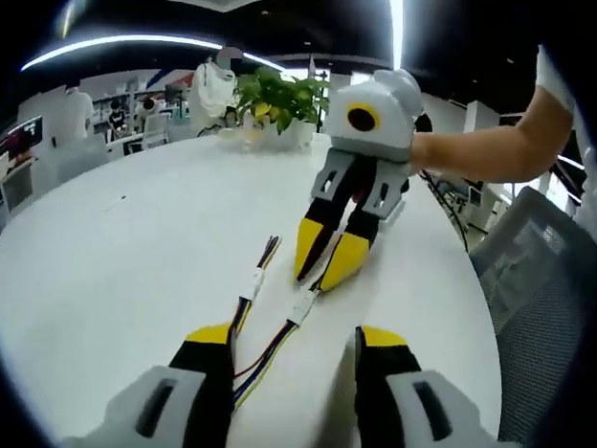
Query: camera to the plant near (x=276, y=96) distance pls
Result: It's 56.9 cm away.
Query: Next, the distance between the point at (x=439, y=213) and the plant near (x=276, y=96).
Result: About 58.9 cm, straight-line.
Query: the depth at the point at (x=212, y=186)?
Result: Maybe 34.3 cm.
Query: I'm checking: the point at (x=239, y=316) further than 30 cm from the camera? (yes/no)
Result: No
